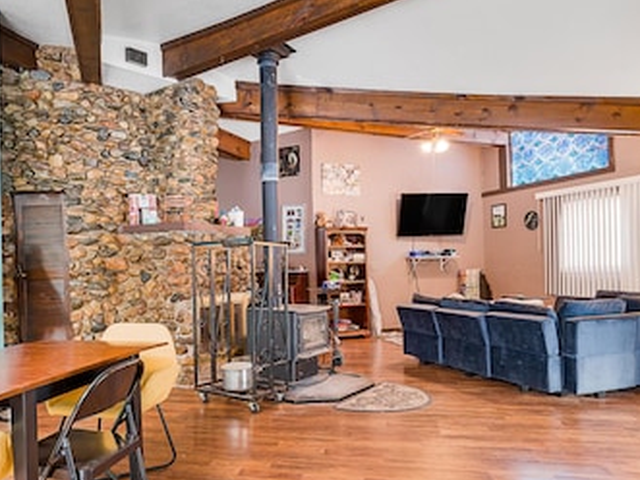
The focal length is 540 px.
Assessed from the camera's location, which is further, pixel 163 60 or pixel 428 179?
pixel 428 179

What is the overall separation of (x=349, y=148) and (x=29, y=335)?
536 cm

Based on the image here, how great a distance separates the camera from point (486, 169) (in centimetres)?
940

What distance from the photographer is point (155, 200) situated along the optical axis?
5.30 m

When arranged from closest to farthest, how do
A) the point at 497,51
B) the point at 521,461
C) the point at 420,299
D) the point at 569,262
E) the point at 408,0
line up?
the point at 521,461 → the point at 408,0 → the point at 497,51 → the point at 420,299 → the point at 569,262

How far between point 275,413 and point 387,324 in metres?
4.81

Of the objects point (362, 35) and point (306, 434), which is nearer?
point (306, 434)

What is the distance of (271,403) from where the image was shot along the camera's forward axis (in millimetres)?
4239

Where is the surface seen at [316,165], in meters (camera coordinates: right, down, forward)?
(-0.10, -1.09, 8.07)

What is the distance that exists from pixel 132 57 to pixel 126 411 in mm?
3724

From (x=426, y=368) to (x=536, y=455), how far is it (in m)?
2.50

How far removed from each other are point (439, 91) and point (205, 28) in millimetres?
2755

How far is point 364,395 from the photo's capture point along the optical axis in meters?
4.45

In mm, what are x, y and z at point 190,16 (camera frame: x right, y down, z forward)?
(-1093, -1842, 4475)

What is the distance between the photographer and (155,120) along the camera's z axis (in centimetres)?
545

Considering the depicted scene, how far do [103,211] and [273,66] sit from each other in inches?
82.2

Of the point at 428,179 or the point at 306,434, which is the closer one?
the point at 306,434

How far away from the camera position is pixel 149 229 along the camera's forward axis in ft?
16.4

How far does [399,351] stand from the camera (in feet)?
22.3

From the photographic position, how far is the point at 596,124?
6.29 metres

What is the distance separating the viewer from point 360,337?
25.9 ft

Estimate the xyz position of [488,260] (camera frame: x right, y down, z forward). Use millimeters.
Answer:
(2738, 361, 9261)

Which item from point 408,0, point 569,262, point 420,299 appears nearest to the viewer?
point 408,0
